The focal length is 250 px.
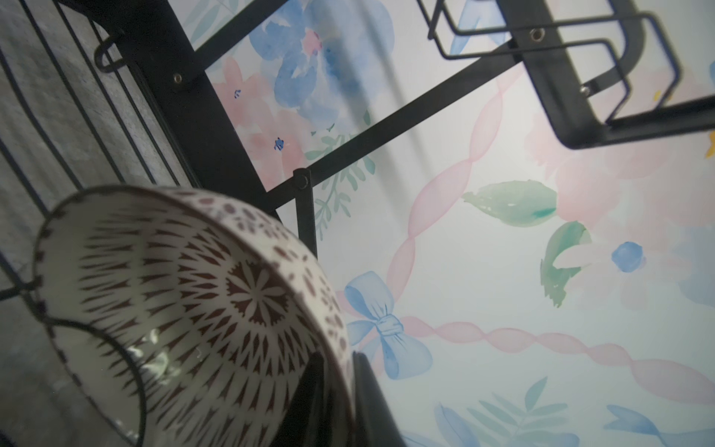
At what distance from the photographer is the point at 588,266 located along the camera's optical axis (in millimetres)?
261

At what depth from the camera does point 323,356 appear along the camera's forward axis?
0.089 m

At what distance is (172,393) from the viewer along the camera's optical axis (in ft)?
0.381

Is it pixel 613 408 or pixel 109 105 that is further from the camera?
pixel 613 408

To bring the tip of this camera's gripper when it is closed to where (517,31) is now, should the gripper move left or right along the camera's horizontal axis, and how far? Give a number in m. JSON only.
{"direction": "right", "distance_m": 0.091}

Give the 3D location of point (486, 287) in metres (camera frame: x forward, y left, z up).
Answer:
(0.281, -0.167, -0.068)

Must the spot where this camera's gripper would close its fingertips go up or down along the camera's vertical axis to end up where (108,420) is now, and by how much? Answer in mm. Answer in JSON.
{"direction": "down", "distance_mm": 26}

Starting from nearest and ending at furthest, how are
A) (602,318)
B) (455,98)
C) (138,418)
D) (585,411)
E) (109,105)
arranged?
(138,418) → (455,98) → (109,105) → (602,318) → (585,411)

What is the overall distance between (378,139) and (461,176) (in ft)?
0.495

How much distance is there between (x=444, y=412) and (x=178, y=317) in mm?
344

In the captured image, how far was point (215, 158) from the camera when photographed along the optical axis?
172 mm

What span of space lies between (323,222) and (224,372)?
186 millimetres

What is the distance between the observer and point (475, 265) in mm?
278

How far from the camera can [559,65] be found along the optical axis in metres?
0.122

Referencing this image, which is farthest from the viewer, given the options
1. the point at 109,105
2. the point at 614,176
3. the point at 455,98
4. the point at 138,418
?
the point at 614,176

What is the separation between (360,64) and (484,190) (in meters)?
0.176

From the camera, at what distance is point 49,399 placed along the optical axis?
95 millimetres

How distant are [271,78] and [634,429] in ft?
1.810

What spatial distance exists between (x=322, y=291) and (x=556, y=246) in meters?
0.302

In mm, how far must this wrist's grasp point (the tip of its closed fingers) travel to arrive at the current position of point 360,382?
21

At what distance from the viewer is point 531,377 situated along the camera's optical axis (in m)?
0.294

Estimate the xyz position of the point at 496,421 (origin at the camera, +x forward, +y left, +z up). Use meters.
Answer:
(0.312, -0.198, -0.232)

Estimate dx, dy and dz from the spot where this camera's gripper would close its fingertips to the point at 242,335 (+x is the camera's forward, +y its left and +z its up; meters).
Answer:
(0.031, 0.047, -0.002)

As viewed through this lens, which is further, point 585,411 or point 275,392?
point 585,411

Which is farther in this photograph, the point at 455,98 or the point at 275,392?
the point at 455,98

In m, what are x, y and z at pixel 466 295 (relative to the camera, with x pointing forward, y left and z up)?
(0.286, -0.146, -0.077)

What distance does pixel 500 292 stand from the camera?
28.0cm
